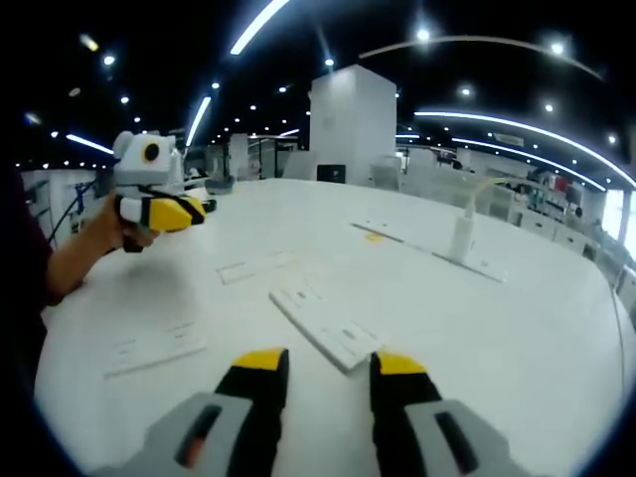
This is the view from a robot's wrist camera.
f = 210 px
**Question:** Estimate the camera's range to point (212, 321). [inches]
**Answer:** 6.0 inches.

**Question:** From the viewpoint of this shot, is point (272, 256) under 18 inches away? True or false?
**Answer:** True.

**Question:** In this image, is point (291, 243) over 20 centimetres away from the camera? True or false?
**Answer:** True.

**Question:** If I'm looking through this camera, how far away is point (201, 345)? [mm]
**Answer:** 126 millimetres.

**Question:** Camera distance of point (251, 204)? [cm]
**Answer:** 59.8 centimetres.

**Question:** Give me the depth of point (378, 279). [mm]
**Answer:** 217 millimetres.

